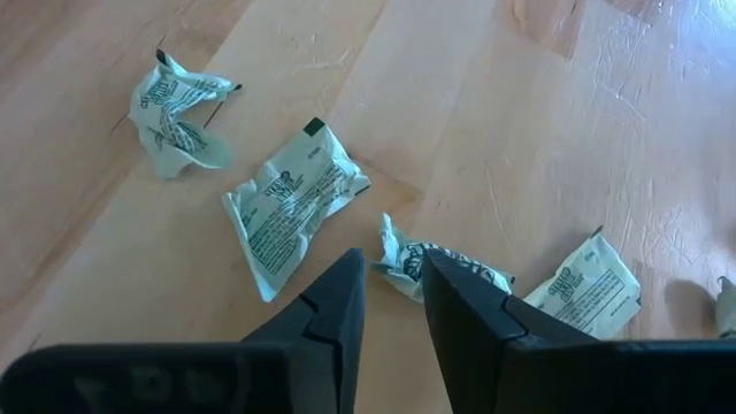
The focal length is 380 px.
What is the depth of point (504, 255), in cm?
13.4
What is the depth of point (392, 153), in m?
0.14
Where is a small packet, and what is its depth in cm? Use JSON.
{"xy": [589, 297], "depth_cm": 13.3}
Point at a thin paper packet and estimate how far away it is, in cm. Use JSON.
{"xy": [311, 179], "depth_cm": 12.2}
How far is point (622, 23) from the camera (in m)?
0.19
